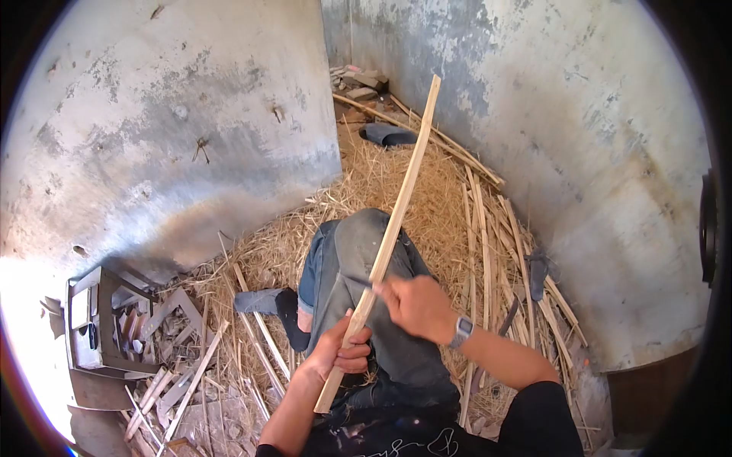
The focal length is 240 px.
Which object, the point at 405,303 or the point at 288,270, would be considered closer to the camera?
the point at 405,303

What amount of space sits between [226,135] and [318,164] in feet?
1.233

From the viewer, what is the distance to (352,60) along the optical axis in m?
1.702

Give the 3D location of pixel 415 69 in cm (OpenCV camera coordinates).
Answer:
(34.2, -95.4, 114.3)

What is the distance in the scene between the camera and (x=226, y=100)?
0.491 m

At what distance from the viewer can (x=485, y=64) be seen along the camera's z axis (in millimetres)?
730

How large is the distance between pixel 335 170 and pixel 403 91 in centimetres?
90.8

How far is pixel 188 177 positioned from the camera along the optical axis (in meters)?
0.603

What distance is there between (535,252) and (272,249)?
1.136 meters

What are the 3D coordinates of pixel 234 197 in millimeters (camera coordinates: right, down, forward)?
(-465, -117, 795)

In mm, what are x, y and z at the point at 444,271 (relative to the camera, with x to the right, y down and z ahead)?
(333, 167, 864)

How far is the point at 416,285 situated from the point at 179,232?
896mm

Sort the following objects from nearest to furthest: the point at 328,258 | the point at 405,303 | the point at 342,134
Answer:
1. the point at 405,303
2. the point at 328,258
3. the point at 342,134

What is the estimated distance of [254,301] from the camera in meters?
0.818

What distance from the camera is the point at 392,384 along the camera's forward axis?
0.397m

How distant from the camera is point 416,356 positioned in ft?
1.234

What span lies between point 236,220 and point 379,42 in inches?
59.75

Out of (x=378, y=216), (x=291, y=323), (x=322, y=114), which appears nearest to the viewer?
(x=378, y=216)

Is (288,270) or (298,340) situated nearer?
(298,340)

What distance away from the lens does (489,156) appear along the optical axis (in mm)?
975

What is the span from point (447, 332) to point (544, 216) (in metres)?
0.849

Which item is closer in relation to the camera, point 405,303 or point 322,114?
point 405,303

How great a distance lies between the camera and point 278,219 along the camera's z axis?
0.976m
